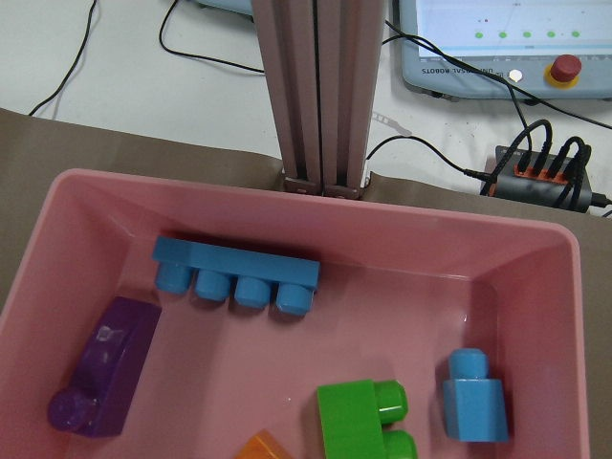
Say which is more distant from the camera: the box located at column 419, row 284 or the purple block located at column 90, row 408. The box
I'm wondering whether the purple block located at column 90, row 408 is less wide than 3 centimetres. Nope
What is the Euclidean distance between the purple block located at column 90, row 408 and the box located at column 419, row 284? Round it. Approx. 25 centimetres
